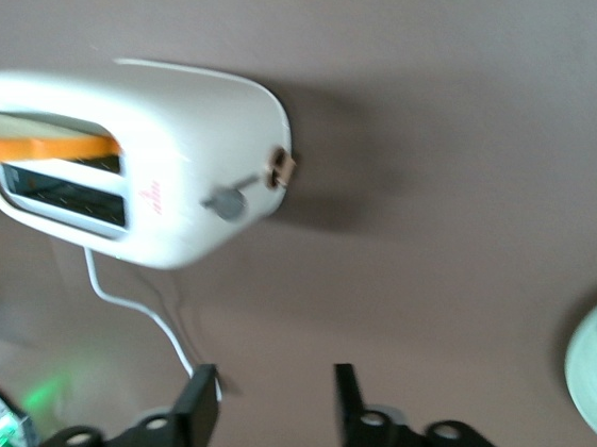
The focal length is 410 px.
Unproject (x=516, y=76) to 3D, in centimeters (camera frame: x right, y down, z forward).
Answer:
(16.6, -11.2, 31.0)

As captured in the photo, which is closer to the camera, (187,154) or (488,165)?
(187,154)

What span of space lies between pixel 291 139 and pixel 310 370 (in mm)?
279

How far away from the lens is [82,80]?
0.295m

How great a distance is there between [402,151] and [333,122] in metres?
0.069

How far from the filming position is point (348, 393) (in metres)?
0.126

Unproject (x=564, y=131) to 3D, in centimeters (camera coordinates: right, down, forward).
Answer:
(20.3, -7.0, 31.0)

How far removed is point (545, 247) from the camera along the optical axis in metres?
0.342

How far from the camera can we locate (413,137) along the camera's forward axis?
0.356m

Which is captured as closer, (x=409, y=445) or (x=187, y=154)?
(x=409, y=445)

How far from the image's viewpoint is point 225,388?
57.4 cm

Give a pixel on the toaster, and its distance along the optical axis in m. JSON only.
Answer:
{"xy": [171, 159], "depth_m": 0.266}

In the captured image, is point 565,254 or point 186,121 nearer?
point 186,121

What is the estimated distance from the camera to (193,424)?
0.116 meters

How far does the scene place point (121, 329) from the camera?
0.623 metres

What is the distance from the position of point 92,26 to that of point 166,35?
0.100 m

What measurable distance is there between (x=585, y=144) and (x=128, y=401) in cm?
73.1

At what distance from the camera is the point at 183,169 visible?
270 mm
